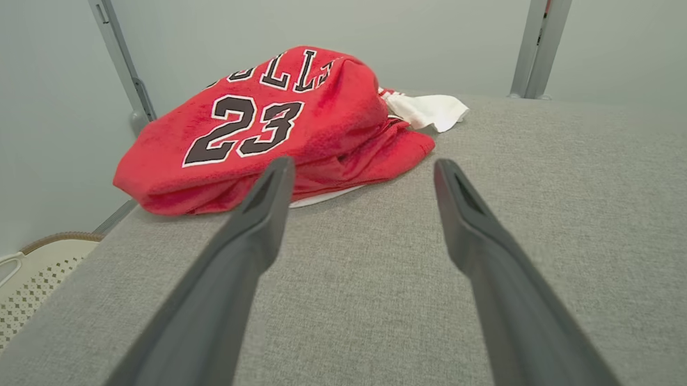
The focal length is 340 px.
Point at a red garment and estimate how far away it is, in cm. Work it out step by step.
Pixel: (355, 145)
Edge pixels: (119, 162), (385, 104)
Span in pixels = √((385 − 119)² + (162 − 104)²) = 272 px
Real span ≈ 24.4 cm
Depth = focal length × real span ÷ span in pixels = 340 × 24.4 ÷ 272 = 30.5 cm
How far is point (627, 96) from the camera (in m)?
0.71
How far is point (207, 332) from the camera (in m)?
0.06
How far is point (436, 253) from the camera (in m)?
0.24
